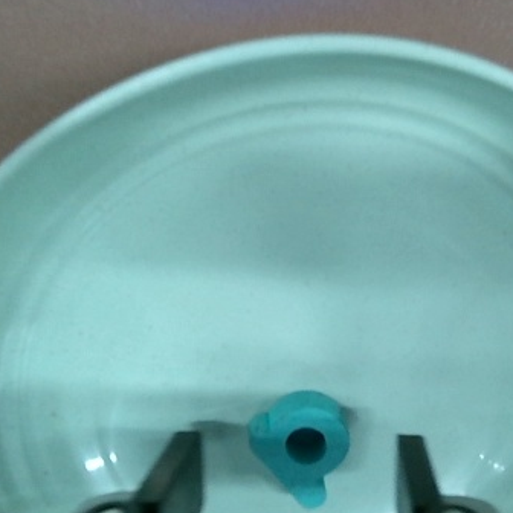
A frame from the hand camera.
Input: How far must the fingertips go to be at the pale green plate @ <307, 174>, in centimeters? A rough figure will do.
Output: 8
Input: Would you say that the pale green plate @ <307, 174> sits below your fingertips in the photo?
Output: no
